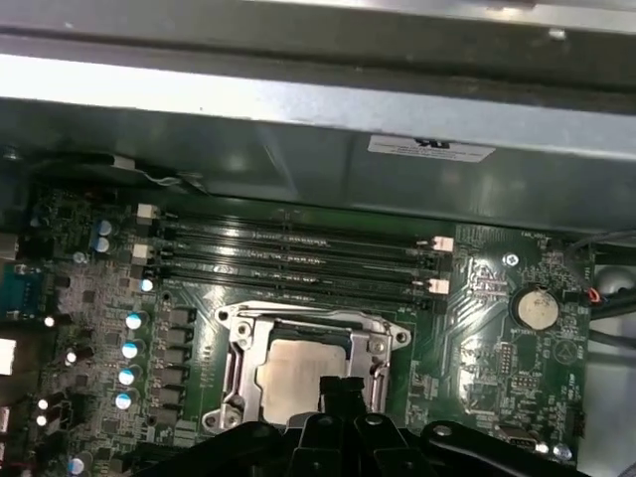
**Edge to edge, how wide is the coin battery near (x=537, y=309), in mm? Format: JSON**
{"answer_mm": 23}

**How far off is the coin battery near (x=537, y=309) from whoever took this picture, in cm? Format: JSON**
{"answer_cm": 19.7}

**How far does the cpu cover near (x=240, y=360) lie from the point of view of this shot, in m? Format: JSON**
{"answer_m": 0.203}

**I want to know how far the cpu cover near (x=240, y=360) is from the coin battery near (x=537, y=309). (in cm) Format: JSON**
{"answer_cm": 15.2}

